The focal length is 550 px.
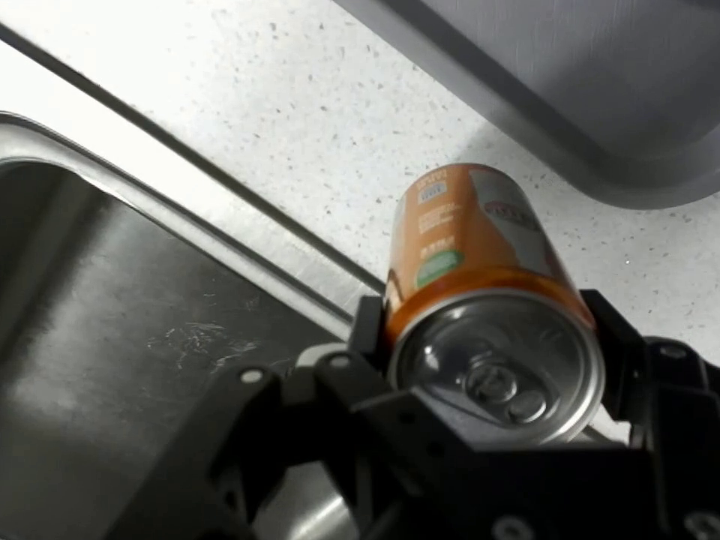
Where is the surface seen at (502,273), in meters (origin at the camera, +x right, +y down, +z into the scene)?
(0.035, 0.001, 0.134)

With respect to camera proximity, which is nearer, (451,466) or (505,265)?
(451,466)

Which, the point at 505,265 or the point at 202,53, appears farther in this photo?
the point at 202,53

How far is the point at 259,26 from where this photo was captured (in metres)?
0.245

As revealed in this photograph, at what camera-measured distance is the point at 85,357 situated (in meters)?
0.528

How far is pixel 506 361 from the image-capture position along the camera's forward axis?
0.450 feet

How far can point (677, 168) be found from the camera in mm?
255

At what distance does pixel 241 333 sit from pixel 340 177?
0.267 meters

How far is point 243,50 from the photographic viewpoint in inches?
9.88

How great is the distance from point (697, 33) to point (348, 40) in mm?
151

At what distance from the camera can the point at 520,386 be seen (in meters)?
0.139

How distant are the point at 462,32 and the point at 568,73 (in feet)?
0.169

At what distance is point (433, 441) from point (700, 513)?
37 millimetres

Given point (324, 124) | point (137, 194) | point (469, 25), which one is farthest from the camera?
point (137, 194)

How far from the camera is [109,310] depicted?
49.8cm

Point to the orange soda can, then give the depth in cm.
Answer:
[487, 300], 13.3 cm

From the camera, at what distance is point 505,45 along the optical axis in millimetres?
239

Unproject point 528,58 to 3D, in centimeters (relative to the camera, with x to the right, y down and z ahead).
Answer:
(7.5, -9.4, 24.1)
